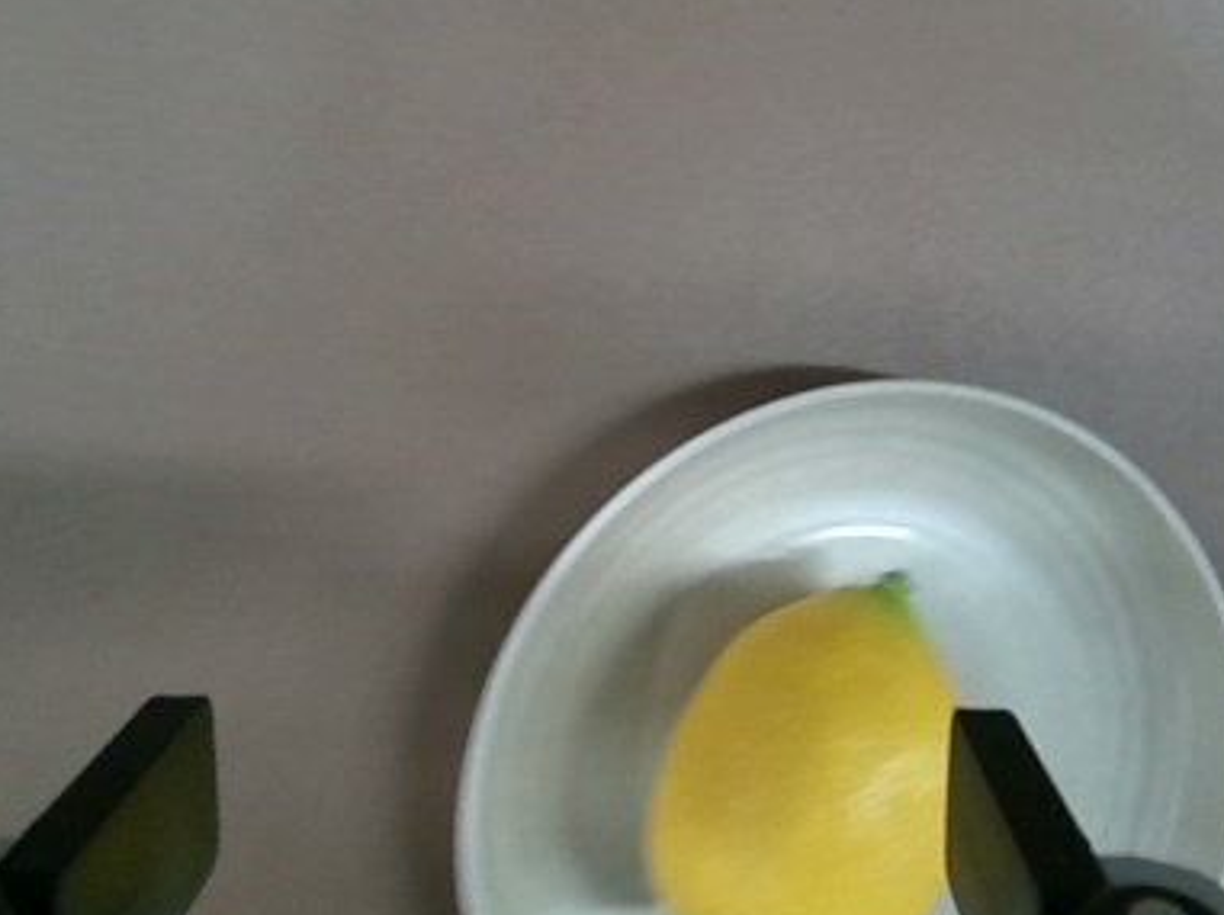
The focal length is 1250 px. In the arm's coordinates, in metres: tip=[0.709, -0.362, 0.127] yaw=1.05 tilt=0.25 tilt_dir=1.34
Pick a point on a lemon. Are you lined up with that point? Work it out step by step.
Lemon: pixel (798, 797)
Spot straight below the gripper: (487, 557)
Error right in the image ≈ 0.054 m
Error up in the image ≈ -0.037 m
Image right, in the arm's axes = (cos(yaw), sin(yaw)) = (cos(1.05), sin(1.05)) = (0.498, 0.867)
Image up, in the arm's axes = (-sin(yaw), cos(yaw)) = (-0.867, 0.498)
Move = error right × image right + error up × image up = 0.054 × (0.498, 0.867) + (-0.037) × (-0.867, 0.498) = (0.059, 0.028) m
Goal = tip + move = (0.709, -0.362) + (0.059, 0.028) = (0.768, -0.334) m
Distance to move = √(0.059² + 0.028²) = 0.065 m
Lined up (within 0.02 m)? 0.065 ≥ 0.02, so no
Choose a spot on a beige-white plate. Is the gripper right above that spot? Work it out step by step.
Beige-white plate: pixel (1071, 601)
Spot straight below the gripper: (487, 557)
Error right in the image ≈ 0.144 m
Error up in the image ≈ -0.019 m
Image right, in the arm's axes = (cos(yaw), sin(yaw)) = (cos(1.05), sin(1.05)) = (0.498, 0.867)
Image up, in the arm's axes = (-sin(yaw), cos(yaw)) = (-0.867, 0.498)
Move = error right × image right + error up × image up = 0.144 × (0.498, 0.867) + (-0.019) × (-0.867, 0.498) = (0.088, 0.115) m
Goal = tip + move = (0.709, -0.362) + (0.088, 0.115) = (0.797, -0.247) m
Distance to move = √(0.088² + 0.115²) = 0.145 m
Lined up (within 0.02 m)? 0.145 ≥ 0.02, so no
